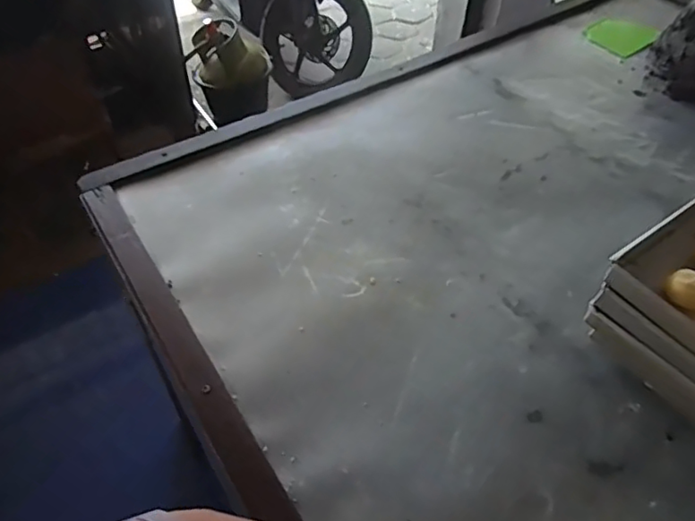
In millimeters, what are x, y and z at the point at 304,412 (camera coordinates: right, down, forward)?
(-43, 152, 573)

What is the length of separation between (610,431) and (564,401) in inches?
1.82

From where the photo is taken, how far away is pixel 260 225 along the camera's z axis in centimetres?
74.5

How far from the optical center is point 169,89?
2006 mm

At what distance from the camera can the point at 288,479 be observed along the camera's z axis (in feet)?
1.722

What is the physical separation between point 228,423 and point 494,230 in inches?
16.27

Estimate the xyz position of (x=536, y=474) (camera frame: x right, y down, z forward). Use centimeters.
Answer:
(17.1, 19.5, 53.9)

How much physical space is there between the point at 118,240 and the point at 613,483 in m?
0.592

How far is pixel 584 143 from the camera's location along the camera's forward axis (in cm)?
86.1

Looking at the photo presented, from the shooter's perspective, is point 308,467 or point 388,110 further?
point 388,110

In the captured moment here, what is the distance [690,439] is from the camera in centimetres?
56.7

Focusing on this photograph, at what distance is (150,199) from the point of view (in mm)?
778

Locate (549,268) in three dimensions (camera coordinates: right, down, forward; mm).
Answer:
(239, 9, 711)

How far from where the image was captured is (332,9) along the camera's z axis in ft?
8.556

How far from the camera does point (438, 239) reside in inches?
29.11

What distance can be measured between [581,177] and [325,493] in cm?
55.8

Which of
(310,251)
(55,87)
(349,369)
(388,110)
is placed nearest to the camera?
(349,369)

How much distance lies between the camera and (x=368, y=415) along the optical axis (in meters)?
0.573

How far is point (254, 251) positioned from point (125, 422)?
7.065ft

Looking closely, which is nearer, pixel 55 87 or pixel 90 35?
pixel 55 87

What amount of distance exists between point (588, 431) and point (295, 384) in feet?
0.940

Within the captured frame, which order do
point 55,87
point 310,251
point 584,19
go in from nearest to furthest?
point 310,251 → point 584,19 → point 55,87

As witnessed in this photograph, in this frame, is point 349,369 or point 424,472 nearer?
point 424,472
